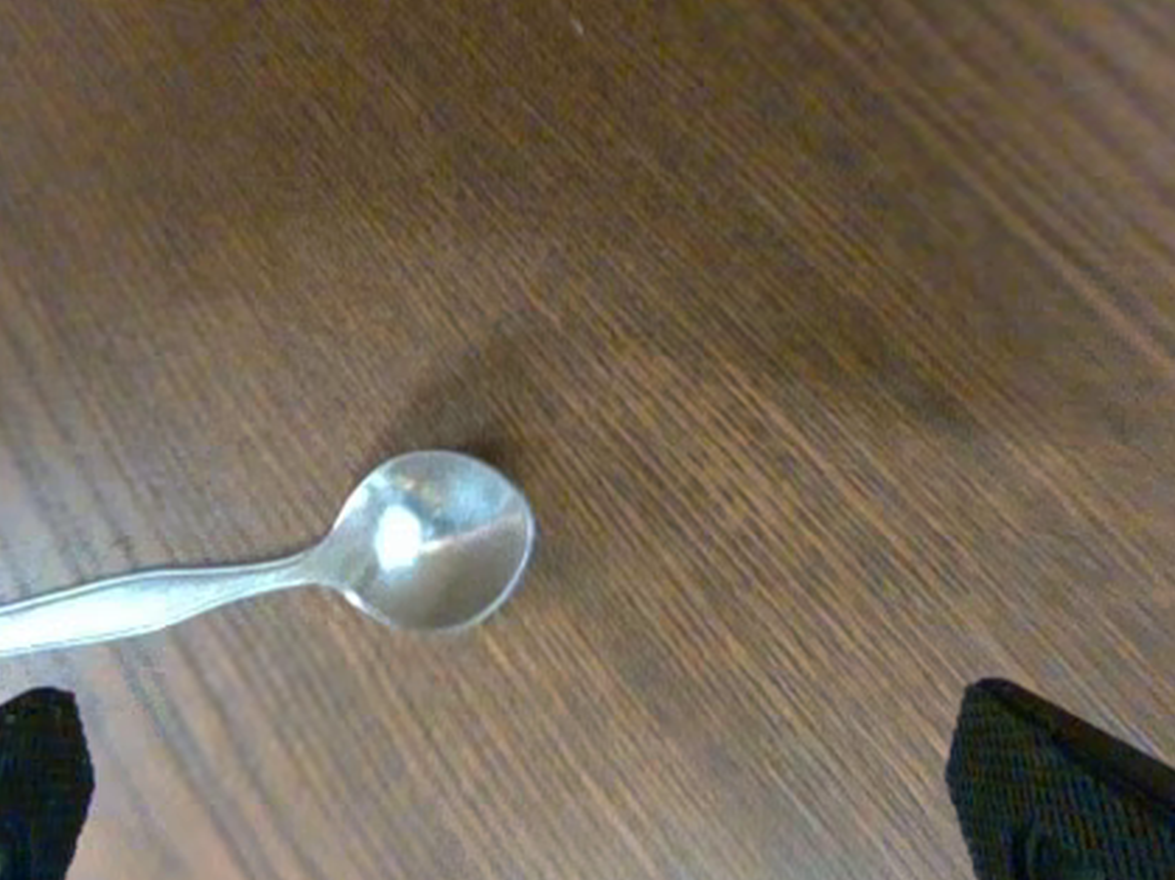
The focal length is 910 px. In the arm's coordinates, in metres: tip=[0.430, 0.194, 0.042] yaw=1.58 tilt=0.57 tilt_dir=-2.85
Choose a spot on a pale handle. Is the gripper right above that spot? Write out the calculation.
Pale handle: at (121, 606)
Where the gripper would land: (574, 658)
Error right in the picture: about -0.077 m
Error up in the picture: about 0.006 m
Picture right, in the arm's axes = (cos(yaw), sin(yaw)) = (cos(1.58), sin(1.58)) = (-0.009, 1.000)
Picture up, in the arm's axes = (-sin(yaw), cos(yaw)) = (-1.000, -0.009)
Move = error right * picture right + error up * picture up = -0.077 * (-0.009, 1.000) + 0.006 * (-1.000, -0.009) = (-0.005, -0.077) m
New position = tip + move = (0.430, 0.194) + (-0.005, -0.077) = (0.425, 0.117) m
Length of the move = sqrt((-0.005)^2 + (-0.077)^2) = 0.077 m
Lined up (within 0.02 m)? 0.077 >= 0.02, so no
